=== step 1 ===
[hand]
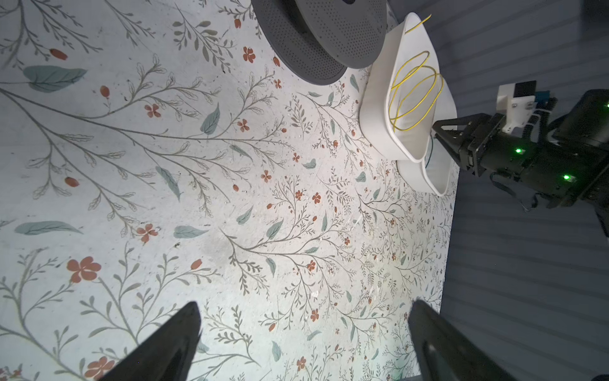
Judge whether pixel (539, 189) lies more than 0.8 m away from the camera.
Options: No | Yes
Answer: No
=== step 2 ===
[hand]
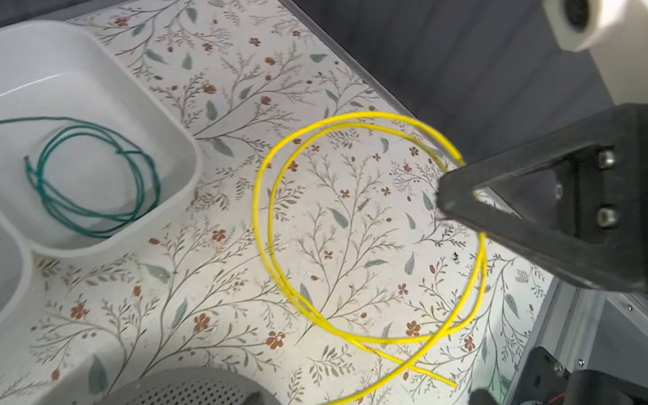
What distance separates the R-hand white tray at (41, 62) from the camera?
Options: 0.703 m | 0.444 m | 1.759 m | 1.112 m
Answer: 0.444 m
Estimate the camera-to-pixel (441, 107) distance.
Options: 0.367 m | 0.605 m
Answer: 0.605 m
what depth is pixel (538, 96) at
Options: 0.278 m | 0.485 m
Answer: 0.485 m
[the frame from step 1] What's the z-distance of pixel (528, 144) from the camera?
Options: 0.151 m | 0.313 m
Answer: 0.313 m
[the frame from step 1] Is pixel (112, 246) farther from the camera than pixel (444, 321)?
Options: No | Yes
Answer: Yes
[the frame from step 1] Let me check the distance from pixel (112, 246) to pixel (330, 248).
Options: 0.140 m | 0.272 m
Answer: 0.272 m
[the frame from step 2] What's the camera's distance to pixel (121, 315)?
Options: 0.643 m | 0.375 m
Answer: 0.375 m
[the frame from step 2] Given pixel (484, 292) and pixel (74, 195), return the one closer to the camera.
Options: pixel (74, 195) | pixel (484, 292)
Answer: pixel (74, 195)
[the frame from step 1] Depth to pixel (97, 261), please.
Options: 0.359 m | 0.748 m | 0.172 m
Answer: 0.172 m
